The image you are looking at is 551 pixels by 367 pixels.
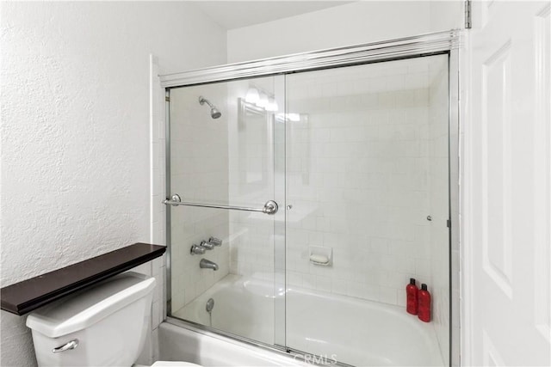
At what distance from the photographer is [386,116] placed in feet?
5.05

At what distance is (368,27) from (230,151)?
126cm

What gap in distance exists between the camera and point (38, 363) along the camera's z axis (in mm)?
968

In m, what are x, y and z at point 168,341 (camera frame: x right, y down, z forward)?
(-0.62, 0.92, 1.57)

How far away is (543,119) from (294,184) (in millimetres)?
1155

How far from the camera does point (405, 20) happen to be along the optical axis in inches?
68.2

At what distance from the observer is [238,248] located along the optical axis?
169 cm

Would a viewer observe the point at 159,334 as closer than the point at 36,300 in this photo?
No

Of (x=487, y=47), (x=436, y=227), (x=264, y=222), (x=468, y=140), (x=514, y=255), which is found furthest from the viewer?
(x=264, y=222)

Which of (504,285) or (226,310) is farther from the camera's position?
(226,310)

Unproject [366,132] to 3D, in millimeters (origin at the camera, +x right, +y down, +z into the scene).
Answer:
(546, -305, 1621)

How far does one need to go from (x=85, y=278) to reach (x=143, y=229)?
1.62 feet

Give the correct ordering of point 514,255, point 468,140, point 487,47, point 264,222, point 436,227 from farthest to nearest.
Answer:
point 264,222
point 436,227
point 468,140
point 487,47
point 514,255

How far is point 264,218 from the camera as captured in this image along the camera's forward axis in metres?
1.56

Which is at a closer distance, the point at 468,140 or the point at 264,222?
the point at 468,140

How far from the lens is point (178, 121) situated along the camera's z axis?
5.34 feet

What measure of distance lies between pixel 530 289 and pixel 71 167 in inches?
59.3

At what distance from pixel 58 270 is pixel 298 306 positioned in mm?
1229

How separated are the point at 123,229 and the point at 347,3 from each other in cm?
200

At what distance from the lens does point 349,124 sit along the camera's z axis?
167 centimetres

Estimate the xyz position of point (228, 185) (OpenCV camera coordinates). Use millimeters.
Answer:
(-280, 10, 1607)

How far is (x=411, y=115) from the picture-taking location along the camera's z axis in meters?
1.47

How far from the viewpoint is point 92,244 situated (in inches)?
47.9
